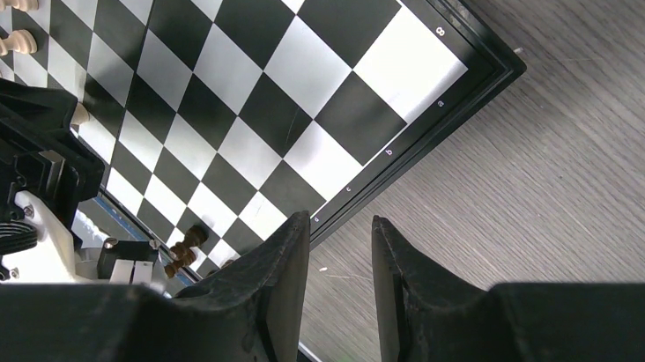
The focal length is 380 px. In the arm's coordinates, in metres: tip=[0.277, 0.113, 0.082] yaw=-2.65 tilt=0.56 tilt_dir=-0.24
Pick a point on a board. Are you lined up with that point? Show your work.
Board: pixel (272, 82)
Going straight down, the gripper lands at: (384, 166)
Offset right in the image ≈ -0.063 m
Offset up in the image ≈ 0.036 m
Image right, in the arm's axes = (cos(yaw), sin(yaw)) = (cos(-2.65), sin(-2.65)) = (-0.882, -0.472)
Image up, in the arm's axes = (-sin(yaw), cos(yaw)) = (0.472, -0.882)
Move = offset right × image right + offset up × image up = -0.063 × (-0.882, -0.472) + 0.036 × (0.472, -0.882) = (0.073, -0.002) m
New position = tip + move = (0.277, 0.113) + (0.073, -0.002) = (0.350, 0.111) m
Length of the move = √(0.073² + (-0.002)²) = 0.073 m
Lined up (within 0.02 m)? 0.073 ≥ 0.02, so no
